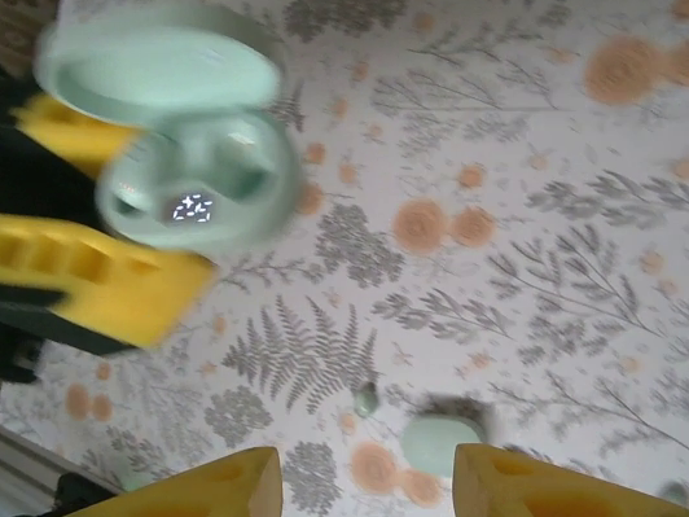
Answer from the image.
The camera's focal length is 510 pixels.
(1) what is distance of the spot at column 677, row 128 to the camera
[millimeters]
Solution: 318 mm
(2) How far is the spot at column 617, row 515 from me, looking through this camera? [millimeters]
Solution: 63 mm
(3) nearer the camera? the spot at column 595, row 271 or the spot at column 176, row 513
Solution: The spot at column 176, row 513
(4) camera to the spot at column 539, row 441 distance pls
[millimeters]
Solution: 340 mm
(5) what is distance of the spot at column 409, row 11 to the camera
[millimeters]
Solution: 412 mm
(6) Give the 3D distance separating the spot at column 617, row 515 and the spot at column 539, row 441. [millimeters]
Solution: 309 mm
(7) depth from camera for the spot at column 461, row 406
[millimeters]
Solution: 367 mm
